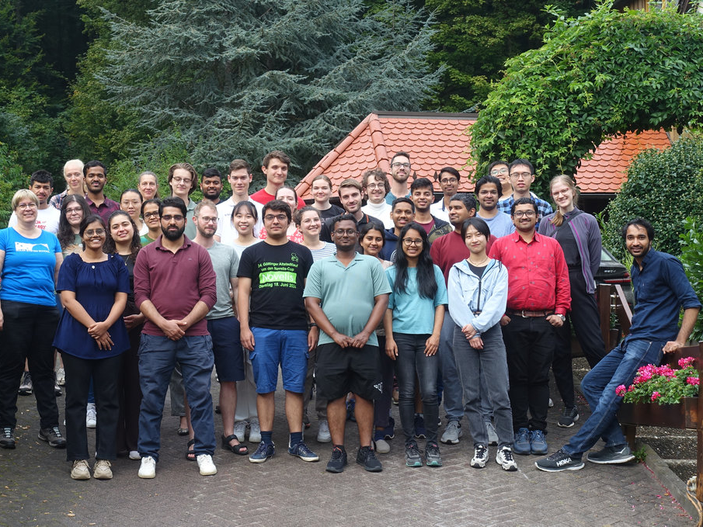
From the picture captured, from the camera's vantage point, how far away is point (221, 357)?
7.19 metres

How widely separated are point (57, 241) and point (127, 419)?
1746 millimetres

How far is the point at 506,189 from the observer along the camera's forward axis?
903 cm

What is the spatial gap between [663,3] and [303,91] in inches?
655

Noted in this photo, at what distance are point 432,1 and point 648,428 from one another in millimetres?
27003

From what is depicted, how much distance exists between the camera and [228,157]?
80.7 ft

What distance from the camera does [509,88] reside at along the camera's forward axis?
30.7 ft

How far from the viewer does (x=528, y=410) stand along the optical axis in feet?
27.5

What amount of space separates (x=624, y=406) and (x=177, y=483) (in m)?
3.55

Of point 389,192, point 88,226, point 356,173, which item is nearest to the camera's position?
point 88,226

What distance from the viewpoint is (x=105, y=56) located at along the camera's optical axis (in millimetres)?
31229

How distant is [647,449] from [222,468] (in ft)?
11.5

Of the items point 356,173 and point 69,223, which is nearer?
point 69,223

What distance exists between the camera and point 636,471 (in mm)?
6741

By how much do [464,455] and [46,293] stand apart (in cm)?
383

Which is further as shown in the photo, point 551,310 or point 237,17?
point 237,17

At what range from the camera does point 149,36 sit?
1032 inches

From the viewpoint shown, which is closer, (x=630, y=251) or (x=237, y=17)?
(x=630, y=251)

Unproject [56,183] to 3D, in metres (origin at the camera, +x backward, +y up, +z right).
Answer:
(-36.12, 3.43, -12.66)

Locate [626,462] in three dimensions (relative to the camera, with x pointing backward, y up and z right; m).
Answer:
(-6.91, -1.62, 2.24)

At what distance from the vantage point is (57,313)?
7393 millimetres

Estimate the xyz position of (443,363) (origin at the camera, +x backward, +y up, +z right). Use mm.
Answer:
(-7323, -866, 792)

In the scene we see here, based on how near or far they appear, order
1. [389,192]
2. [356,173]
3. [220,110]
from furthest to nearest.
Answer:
[220,110]
[356,173]
[389,192]
